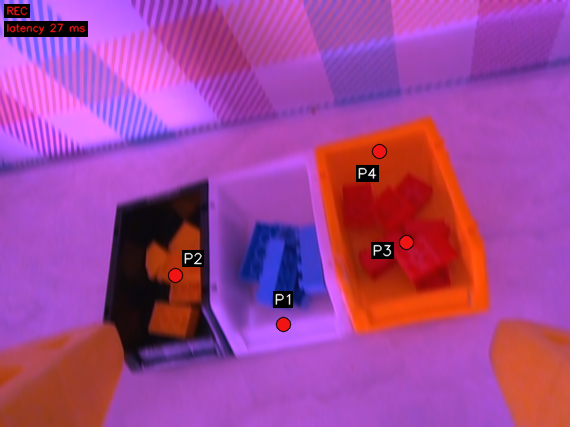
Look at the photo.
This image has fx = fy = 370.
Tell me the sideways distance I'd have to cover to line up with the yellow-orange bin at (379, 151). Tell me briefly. I'd say 78mm to the right.
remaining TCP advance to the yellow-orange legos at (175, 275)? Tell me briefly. 262mm in the pointing direction.
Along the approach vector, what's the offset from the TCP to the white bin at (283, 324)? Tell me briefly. The white bin at (283, 324): 195mm.
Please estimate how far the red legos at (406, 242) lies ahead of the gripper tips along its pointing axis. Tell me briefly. Looks like 232mm.
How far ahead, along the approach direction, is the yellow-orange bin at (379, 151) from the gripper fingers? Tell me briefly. Around 289mm forward.
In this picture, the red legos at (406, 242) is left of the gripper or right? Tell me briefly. Easy: right.
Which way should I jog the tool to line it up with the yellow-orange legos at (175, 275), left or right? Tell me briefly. Should be left.
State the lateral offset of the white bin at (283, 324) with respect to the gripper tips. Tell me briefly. 17mm to the left or so.
